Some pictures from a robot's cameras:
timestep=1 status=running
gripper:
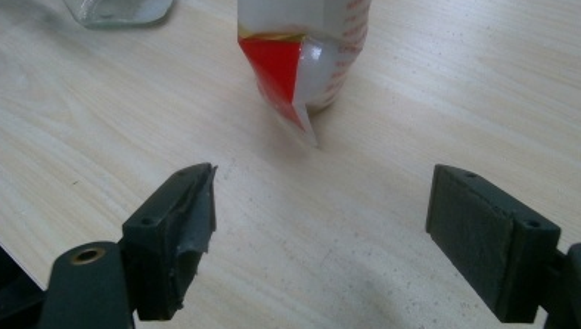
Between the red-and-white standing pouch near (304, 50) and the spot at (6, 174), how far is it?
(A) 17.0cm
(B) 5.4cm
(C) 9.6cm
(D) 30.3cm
(A)

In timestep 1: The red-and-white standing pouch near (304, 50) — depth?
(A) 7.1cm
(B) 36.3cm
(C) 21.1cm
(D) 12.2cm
(D)

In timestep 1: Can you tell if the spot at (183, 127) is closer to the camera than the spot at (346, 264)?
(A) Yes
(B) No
(B)

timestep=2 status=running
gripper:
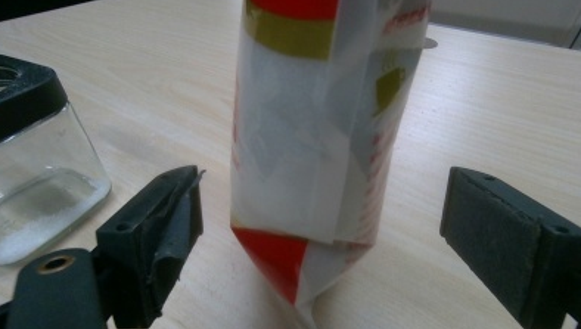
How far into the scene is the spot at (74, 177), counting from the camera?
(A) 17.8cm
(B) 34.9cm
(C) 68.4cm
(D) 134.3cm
(A)

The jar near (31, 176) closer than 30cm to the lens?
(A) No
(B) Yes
(B)

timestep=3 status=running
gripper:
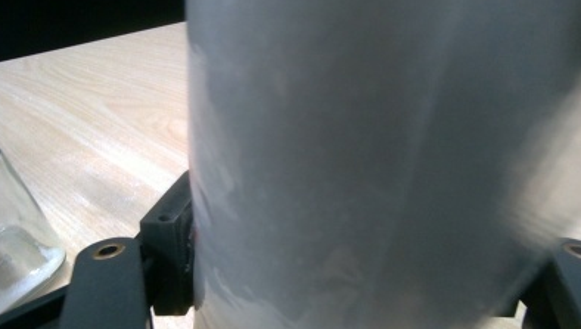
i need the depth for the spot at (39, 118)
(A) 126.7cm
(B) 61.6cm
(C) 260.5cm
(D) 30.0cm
(D)

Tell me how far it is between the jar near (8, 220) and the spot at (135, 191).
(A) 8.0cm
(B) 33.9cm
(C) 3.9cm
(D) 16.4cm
(A)

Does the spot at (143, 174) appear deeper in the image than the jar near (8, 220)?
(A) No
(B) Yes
(B)

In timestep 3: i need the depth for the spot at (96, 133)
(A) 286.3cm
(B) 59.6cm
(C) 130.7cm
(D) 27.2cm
(D)

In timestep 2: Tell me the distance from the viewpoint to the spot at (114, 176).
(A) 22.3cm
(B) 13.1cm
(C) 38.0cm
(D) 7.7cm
(A)

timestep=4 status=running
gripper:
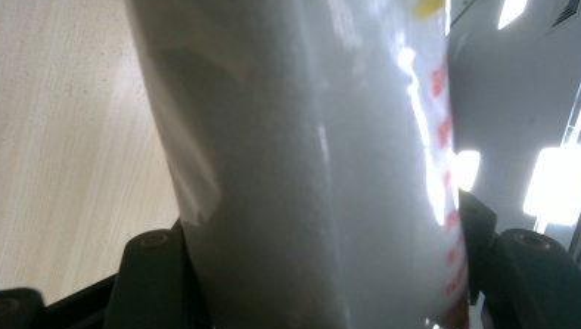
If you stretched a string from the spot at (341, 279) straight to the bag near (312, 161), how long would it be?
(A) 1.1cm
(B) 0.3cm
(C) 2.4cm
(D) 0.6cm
(C)

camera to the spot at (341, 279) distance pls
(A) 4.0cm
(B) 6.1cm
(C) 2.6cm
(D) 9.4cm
(B)

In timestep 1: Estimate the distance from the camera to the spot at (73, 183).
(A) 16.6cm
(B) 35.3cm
(A)

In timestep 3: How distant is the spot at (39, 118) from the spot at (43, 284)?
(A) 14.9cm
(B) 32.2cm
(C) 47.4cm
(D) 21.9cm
(D)

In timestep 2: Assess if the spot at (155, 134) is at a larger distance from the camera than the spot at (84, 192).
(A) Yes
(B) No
(A)

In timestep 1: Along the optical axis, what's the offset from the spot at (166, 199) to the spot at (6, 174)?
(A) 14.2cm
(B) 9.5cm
(B)

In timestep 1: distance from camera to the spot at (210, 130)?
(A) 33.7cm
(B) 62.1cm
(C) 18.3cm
(C)

